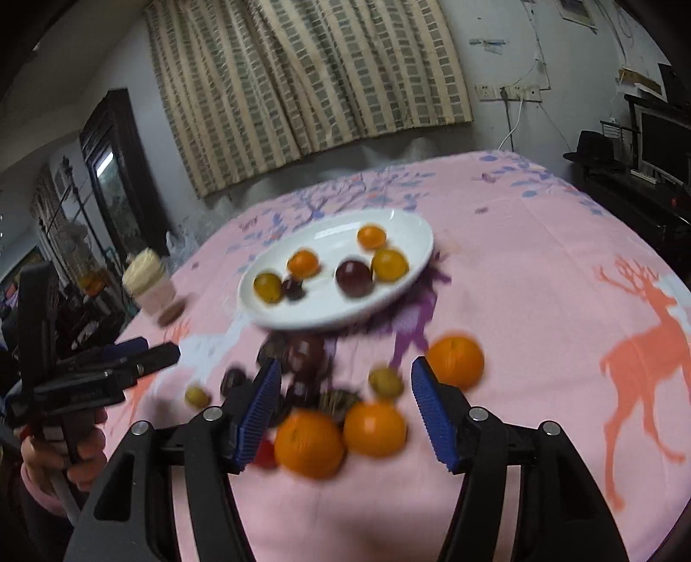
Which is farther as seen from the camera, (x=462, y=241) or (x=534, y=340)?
(x=462, y=241)

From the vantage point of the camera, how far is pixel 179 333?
13.68 inches

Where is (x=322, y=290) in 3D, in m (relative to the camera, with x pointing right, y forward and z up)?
(-0.029, 0.319, 0.005)

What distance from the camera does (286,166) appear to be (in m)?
1.190

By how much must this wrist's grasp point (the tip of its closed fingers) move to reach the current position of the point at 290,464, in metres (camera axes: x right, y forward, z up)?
(-0.035, 0.005, -0.066)

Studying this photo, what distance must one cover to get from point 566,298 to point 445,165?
564 millimetres

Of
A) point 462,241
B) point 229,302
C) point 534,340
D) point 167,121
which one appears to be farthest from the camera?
point 167,121

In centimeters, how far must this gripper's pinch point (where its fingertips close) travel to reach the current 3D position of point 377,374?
6.2

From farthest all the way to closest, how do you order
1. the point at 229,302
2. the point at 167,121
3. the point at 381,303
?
1. the point at 167,121
2. the point at 229,302
3. the point at 381,303

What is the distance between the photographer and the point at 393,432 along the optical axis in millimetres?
138

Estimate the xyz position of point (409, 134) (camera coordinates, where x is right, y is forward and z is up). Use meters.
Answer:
(0.279, 1.013, 0.715)

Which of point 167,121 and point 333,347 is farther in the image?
point 167,121

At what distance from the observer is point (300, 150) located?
3.299 ft

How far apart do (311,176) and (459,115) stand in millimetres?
748

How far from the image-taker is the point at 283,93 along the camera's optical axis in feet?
2.836

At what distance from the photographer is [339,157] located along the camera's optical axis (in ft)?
3.715

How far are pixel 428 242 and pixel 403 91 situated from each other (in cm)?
95.9

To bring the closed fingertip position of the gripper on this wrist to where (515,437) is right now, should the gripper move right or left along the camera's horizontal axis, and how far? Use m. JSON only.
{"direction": "right", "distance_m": 0.053}

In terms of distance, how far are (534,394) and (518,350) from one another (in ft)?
0.141

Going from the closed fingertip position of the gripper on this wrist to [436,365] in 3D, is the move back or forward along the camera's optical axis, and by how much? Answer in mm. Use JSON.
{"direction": "forward", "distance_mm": 39}

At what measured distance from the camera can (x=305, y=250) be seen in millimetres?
345

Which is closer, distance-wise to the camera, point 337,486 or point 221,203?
point 337,486

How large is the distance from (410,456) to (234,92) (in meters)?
1.378

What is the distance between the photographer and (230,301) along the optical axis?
38.2 cm

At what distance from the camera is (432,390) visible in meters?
0.089

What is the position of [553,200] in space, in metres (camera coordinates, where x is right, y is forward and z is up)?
(0.344, 0.323, 0.156)

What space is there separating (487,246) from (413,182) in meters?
0.351
